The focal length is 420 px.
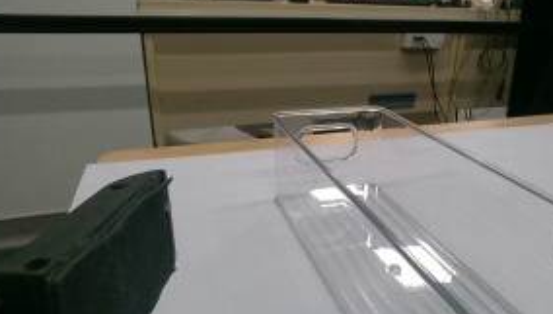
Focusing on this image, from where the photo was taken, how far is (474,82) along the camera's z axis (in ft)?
5.601

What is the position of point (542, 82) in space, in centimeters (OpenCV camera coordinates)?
(95.6, -26.8, 141.8)

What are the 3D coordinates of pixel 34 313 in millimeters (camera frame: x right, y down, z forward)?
(-31, 20, 59)

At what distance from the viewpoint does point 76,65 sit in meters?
1.318

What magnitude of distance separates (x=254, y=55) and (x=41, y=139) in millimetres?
704

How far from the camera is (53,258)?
0.062 meters

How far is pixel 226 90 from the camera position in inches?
59.13

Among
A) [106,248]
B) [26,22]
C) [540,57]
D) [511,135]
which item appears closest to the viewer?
[106,248]

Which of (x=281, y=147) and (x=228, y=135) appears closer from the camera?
(x=281, y=147)

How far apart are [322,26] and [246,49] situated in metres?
0.368

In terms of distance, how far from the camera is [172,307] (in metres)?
0.245

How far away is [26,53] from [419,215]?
129.4 centimetres

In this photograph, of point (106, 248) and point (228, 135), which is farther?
point (228, 135)

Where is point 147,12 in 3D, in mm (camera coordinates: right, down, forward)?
(-381, -430, 1309)

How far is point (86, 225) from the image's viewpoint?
0.233 feet

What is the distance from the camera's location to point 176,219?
336 millimetres

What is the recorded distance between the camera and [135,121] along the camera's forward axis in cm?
141.9

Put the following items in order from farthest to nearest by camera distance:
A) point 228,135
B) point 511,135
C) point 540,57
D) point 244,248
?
point 228,135, point 540,57, point 511,135, point 244,248

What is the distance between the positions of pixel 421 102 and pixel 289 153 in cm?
149.6

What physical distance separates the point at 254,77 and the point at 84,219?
1461 mm

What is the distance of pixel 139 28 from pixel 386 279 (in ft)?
3.213

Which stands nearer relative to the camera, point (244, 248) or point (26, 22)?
point (244, 248)

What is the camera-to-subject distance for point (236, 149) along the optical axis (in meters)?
0.520
